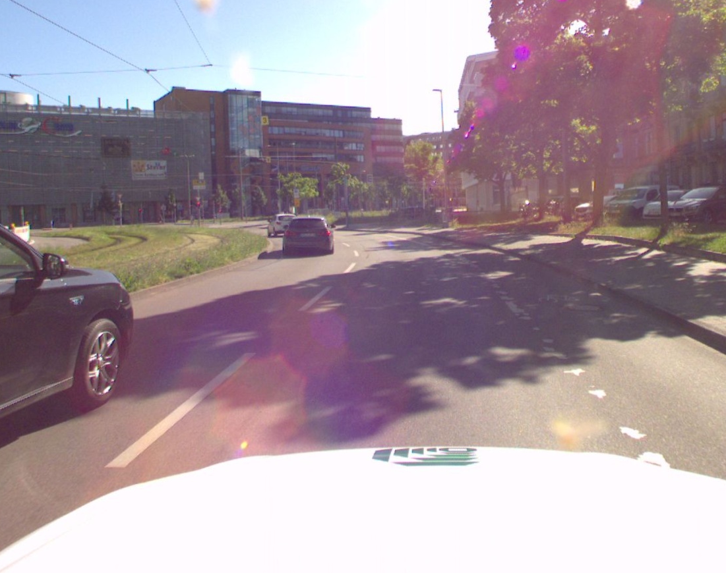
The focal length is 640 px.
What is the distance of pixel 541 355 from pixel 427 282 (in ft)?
20.9

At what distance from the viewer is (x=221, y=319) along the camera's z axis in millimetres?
9221

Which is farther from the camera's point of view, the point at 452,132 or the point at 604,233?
the point at 452,132

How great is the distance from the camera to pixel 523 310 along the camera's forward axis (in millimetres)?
9194

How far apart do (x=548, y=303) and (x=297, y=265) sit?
9543 mm

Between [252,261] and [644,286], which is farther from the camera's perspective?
[252,261]

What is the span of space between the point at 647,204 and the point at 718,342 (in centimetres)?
2351

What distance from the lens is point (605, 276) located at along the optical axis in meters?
11.8

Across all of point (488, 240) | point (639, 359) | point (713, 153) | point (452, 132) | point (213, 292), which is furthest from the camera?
point (452, 132)

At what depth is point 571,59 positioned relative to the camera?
18447 mm

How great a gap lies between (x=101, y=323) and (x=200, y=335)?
2.58 m

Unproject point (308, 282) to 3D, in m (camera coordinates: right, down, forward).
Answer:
(-1.07, -0.11, 13.56)

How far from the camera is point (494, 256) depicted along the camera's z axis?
19538mm

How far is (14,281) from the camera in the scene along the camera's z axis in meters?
4.54

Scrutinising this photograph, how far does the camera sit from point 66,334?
4.87 metres

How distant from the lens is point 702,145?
48.3 m

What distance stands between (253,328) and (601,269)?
784cm

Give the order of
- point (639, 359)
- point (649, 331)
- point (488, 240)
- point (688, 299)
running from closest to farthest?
point (639, 359) < point (649, 331) < point (688, 299) < point (488, 240)

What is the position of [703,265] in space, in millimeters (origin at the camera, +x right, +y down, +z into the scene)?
(6367, -385, 11440)

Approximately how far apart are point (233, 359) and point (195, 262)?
9865mm

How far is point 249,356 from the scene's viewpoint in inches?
266

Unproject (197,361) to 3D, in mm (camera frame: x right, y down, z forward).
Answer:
(-1629, 719, 6758)

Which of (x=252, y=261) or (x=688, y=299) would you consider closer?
(x=688, y=299)
